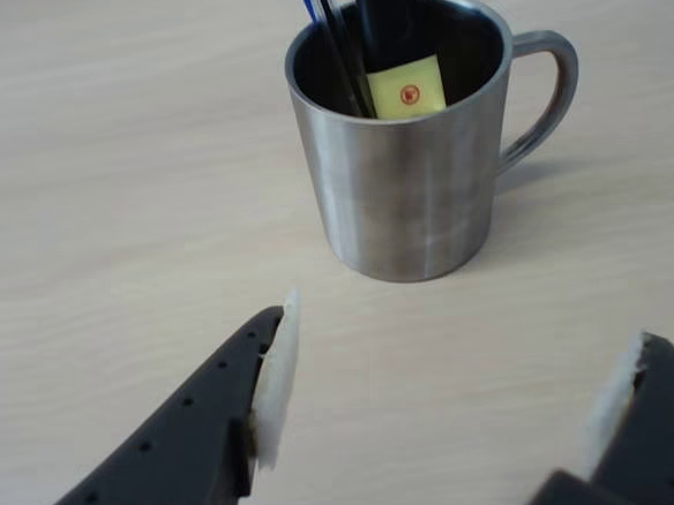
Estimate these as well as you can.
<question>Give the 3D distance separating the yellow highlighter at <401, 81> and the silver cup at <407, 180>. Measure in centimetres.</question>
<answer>4.5 cm</answer>
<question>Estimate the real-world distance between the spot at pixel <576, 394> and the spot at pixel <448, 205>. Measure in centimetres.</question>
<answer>10.8 cm</answer>
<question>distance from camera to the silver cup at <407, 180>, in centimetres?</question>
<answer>18.9 cm</answer>
